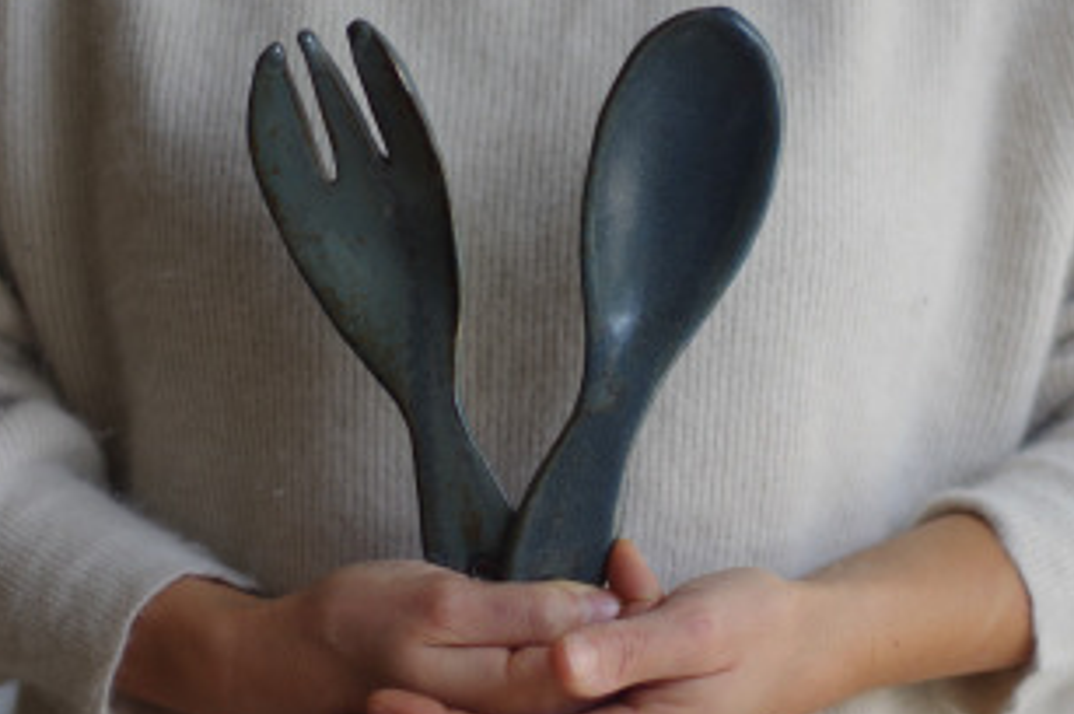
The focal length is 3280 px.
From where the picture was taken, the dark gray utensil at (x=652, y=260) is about 37.2 inches away.
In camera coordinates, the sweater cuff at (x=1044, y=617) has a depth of 40.0 inches.
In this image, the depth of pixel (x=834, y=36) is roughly 40.4 inches.
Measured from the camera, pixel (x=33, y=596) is 39.5 inches away.
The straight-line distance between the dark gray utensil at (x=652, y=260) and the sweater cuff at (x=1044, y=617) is 7.0 inches.
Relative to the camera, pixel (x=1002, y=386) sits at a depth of 42.2 inches.
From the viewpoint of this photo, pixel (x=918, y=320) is 41.3 inches away.
